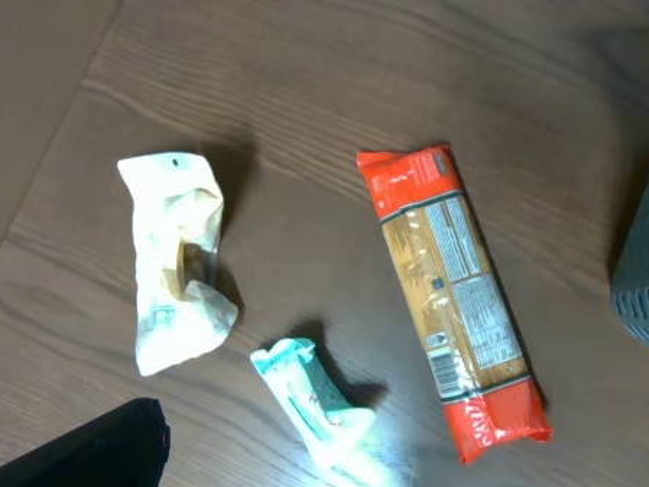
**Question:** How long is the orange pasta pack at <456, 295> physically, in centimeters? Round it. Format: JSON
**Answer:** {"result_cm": 28}

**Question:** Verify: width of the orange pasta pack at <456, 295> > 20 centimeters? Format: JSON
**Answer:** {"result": false}

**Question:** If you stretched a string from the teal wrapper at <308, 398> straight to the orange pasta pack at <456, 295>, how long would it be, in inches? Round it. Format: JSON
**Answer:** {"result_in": 6}

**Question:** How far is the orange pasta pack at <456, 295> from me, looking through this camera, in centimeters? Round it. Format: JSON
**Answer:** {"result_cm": 43}

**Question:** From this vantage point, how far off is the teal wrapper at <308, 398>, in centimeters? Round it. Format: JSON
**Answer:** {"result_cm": 42}

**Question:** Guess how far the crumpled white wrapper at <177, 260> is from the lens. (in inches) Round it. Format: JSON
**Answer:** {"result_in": 18}

